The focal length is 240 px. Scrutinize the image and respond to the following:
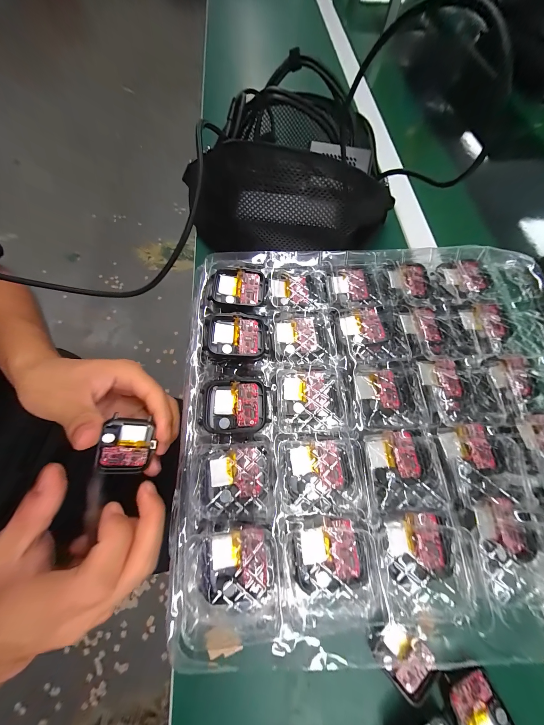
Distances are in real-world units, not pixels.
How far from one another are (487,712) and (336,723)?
10.8 centimetres

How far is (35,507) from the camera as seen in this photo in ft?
0.471

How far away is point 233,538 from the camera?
145mm

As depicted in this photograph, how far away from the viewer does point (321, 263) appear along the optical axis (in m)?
0.215

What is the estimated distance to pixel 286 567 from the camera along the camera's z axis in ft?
0.442

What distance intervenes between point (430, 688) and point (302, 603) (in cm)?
15.0

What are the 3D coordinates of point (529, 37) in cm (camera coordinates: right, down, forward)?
(54.7, -69.1, 50.1)

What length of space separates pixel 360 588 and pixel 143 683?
1092 millimetres

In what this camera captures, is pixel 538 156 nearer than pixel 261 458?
No

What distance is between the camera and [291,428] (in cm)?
16.6

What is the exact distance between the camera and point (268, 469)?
0.156m

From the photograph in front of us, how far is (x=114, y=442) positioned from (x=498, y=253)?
0.360m

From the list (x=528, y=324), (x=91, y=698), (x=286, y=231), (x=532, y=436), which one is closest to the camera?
(x=532, y=436)

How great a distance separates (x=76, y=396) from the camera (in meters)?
0.183

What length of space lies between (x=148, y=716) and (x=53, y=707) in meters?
0.274

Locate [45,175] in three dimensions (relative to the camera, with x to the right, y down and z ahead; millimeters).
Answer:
(-1187, -981, 1234)

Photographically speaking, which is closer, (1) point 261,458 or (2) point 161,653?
(1) point 261,458

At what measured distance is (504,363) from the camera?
187 millimetres

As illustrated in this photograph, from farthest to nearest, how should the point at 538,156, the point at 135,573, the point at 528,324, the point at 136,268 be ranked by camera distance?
the point at 136,268 > the point at 538,156 > the point at 528,324 > the point at 135,573

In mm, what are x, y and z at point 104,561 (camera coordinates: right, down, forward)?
(-91, 108, 128)

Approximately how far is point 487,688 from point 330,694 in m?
0.114

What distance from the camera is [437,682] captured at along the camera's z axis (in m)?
0.172

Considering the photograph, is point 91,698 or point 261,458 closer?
point 261,458
